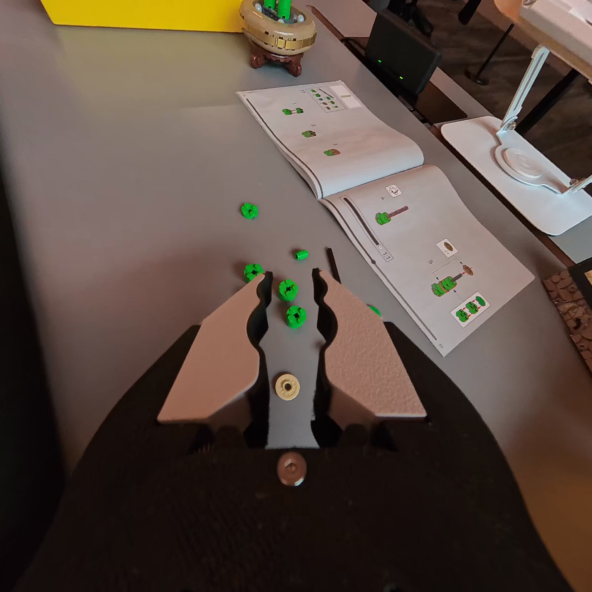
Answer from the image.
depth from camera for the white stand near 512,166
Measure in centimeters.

approx. 35.7 centimeters

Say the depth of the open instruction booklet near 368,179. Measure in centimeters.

approx. 29.3 centimeters

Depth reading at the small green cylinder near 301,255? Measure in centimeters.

approx. 22.5 centimeters

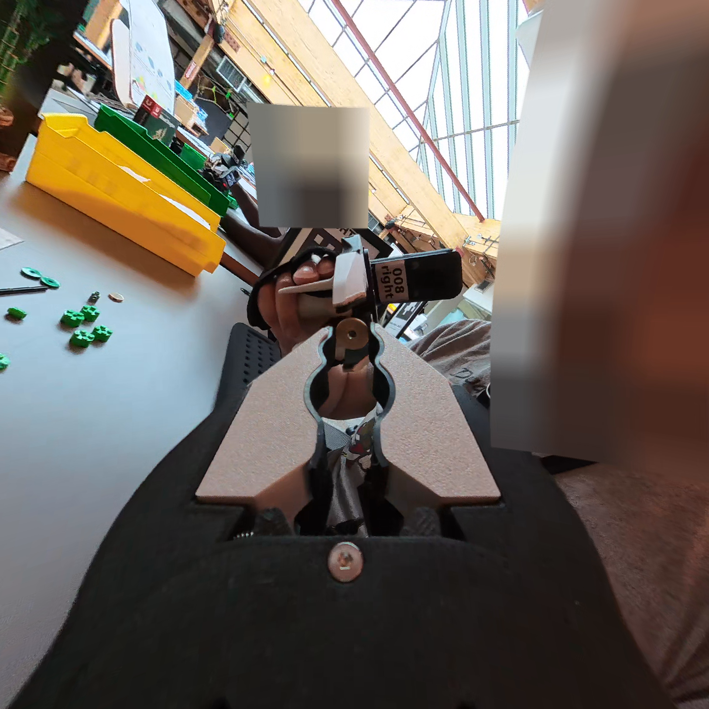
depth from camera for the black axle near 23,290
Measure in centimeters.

approx. 29.6 centimeters

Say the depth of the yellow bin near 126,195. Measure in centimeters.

approx. 50.0 centimeters

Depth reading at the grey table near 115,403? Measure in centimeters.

approx. 27.6 centimeters

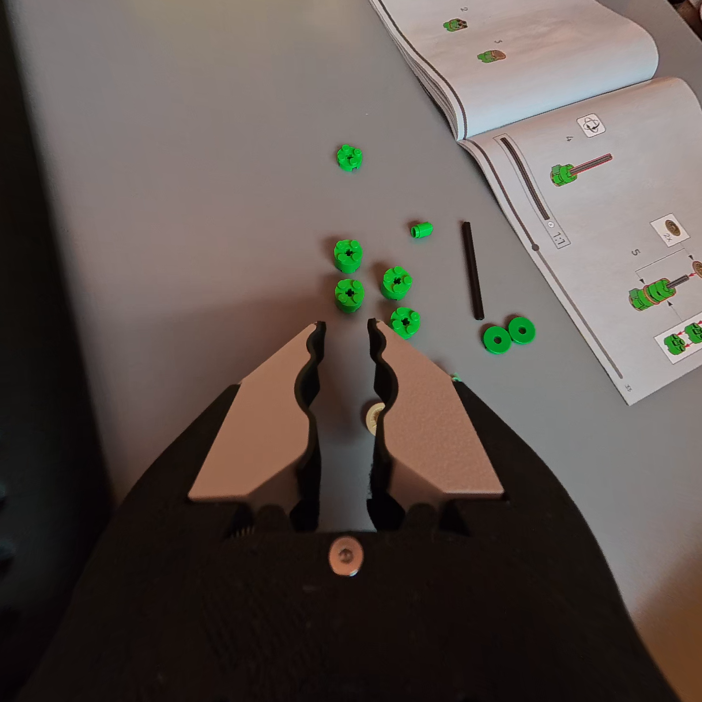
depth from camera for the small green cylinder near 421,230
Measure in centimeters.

approx. 17.4 centimeters

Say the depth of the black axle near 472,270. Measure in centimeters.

approx. 17.4 centimeters

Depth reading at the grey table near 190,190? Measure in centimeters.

approx. 17.7 centimeters

